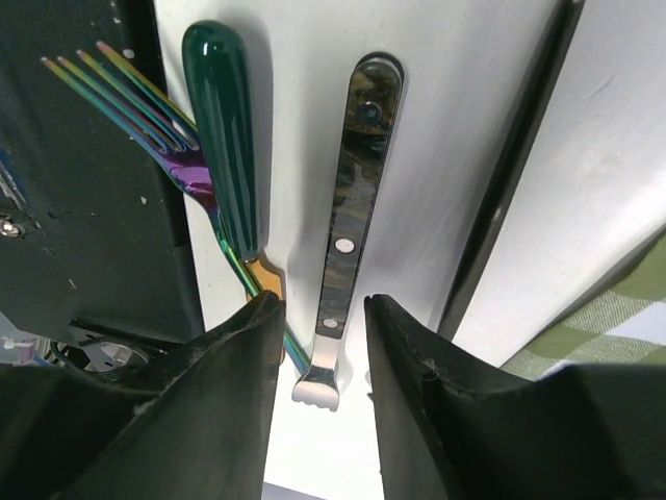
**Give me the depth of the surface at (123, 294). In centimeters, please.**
21.1

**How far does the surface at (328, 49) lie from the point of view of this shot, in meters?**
0.095

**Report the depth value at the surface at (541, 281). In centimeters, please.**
13.5

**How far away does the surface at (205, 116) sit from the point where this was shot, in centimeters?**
9.9

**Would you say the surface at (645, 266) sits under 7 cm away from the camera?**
no

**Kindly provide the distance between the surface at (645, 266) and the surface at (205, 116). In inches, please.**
5.0

